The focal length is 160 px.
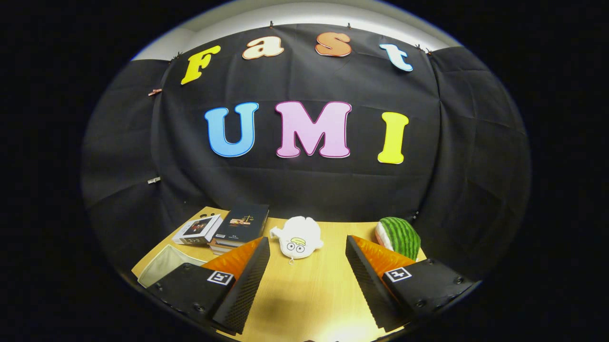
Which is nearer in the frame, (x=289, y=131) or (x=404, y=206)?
(x=289, y=131)

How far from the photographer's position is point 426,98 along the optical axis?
62.2cm

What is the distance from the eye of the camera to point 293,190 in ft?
2.720

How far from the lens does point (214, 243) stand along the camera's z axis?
0.435m

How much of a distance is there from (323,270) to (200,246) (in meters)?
0.523

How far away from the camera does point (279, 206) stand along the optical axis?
0.866 metres

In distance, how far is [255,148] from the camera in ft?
2.484

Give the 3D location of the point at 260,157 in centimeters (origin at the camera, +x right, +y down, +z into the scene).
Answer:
(-25.2, -11.4, 77.4)

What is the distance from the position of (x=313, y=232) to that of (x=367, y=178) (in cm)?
46.2

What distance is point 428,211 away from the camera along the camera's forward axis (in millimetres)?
798

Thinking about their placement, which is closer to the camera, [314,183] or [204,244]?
[204,244]

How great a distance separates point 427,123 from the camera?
0.682m

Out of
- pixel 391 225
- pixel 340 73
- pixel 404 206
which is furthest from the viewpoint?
pixel 404 206

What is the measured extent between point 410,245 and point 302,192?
1.963ft

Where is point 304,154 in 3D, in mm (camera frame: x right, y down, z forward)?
(-23, -128, 763)

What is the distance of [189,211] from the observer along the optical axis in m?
0.897

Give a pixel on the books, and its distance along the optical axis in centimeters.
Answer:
(240, 223), 53.1 centimeters

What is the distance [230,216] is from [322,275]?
43.6 centimetres
